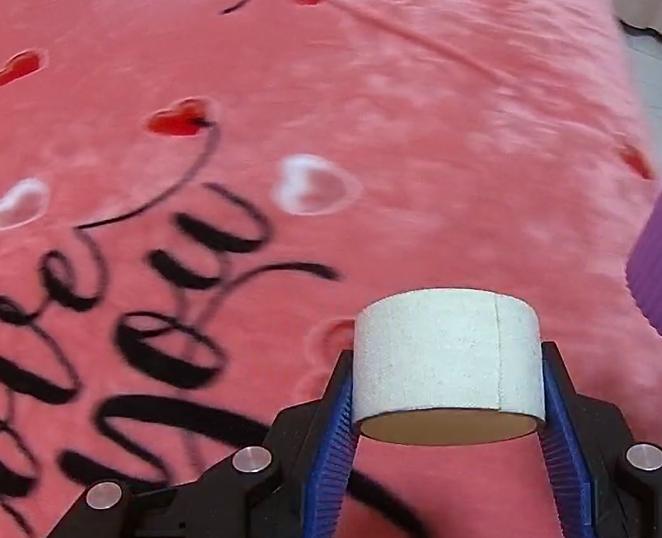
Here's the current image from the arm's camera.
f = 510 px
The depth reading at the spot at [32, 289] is 257 mm.
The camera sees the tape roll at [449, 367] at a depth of 89 mm.
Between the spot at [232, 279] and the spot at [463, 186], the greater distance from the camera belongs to the spot at [463, 186].
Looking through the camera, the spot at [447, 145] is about 330 mm away.
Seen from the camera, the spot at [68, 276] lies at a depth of 263 mm.
